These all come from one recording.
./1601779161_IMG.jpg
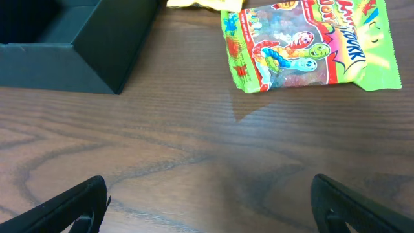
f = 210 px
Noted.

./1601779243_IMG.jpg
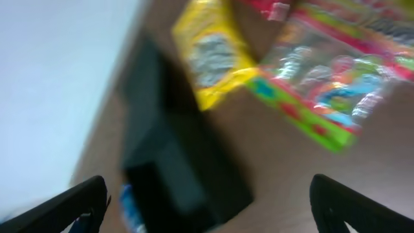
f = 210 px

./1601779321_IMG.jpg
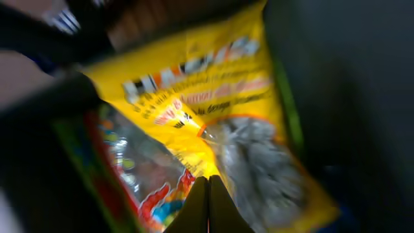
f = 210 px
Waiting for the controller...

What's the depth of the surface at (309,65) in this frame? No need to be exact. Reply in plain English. 184 mm or so.
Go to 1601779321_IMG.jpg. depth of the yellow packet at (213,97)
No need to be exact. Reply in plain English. I'd estimate 143 mm.
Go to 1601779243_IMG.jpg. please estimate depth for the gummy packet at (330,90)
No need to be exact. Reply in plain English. About 216 mm.
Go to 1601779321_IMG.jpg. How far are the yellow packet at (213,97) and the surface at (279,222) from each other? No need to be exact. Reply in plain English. Straight line: 91 mm.
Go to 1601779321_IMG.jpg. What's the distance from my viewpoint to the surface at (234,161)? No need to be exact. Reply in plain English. Somewhere near 142 mm.
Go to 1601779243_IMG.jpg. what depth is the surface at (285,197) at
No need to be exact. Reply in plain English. The surface at (285,197) sits about 278 mm away.
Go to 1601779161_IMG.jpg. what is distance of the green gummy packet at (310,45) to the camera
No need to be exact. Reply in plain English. The depth is 208 mm.
